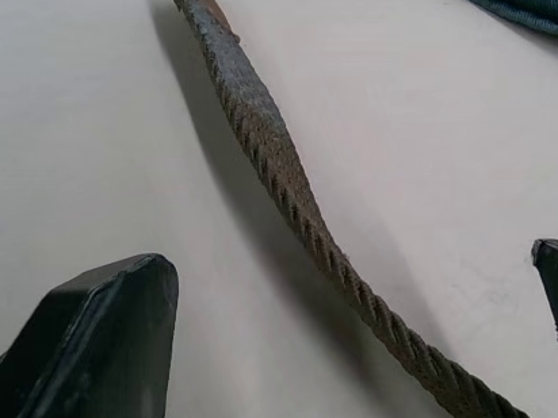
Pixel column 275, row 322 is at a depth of 126 mm.
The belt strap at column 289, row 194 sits 128 mm from the camera.
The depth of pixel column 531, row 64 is 220 mm.
